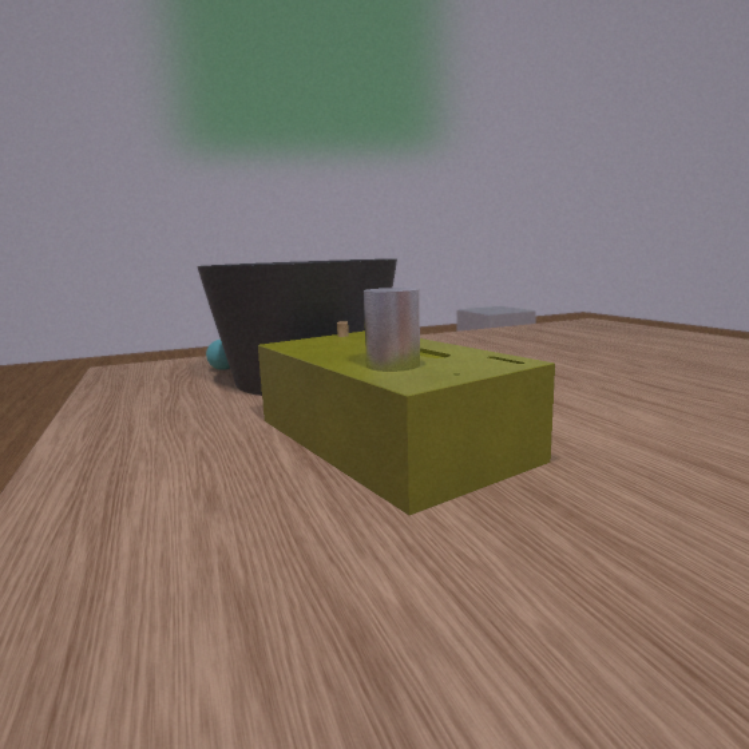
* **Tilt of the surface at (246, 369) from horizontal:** 77 degrees
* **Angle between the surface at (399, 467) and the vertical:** 0 degrees
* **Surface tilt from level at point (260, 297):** 79 degrees
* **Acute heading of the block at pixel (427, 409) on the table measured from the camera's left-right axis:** 56 degrees
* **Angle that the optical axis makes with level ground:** 13 degrees
